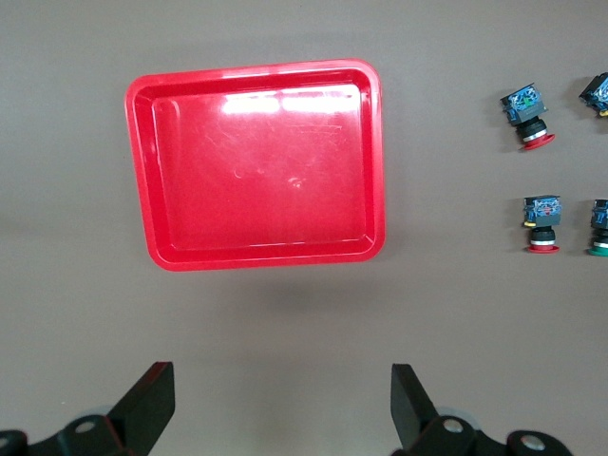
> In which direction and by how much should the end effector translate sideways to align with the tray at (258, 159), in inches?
The horizontal offset in the image from the tool tip to the tray is 2.3 inches to the left.
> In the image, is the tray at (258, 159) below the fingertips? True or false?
False.
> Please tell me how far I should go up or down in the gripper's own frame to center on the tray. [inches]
To line the gripper up with the tray in its own frame, it must move 5.2 inches up.
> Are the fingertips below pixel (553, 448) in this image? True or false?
False.
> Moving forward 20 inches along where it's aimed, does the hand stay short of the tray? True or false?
false
